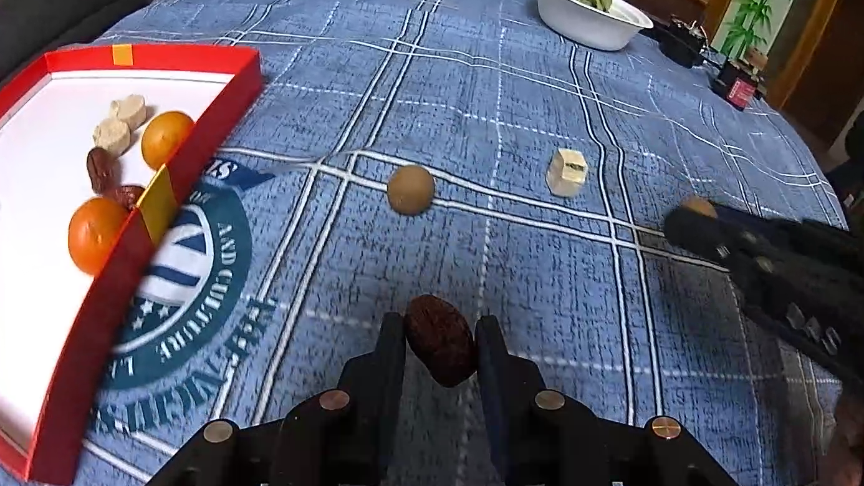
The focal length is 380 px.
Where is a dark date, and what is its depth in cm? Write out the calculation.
Pixel: (439, 339)
Edges: (416, 356), (466, 320)
Span in the image = sqrt((466 - 416)^2 + (356 - 320)^2) = 62 px
True span ≈ 1.9 cm
Distance = focal length * true span / span in the image = 380 * 1.9 / 62 = 11.6 cm
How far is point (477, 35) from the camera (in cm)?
32.1
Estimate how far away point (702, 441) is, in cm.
12.0
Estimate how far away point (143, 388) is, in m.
0.107
